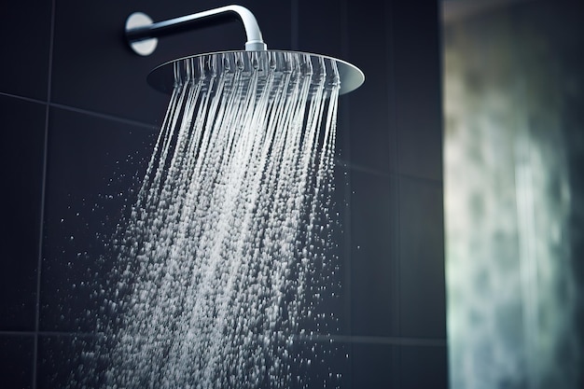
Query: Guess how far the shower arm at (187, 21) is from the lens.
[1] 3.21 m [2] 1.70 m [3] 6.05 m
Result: [2] 1.70 m
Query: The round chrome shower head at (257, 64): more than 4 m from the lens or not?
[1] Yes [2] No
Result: [2] No
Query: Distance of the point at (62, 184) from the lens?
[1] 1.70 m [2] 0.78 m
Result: [1] 1.70 m
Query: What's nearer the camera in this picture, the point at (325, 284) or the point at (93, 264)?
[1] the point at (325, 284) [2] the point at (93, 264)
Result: [2] the point at (93, 264)
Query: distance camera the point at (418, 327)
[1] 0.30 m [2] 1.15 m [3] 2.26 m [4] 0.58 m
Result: [3] 2.26 m
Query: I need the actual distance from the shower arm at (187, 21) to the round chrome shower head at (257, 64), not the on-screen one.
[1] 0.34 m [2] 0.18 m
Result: [2] 0.18 m
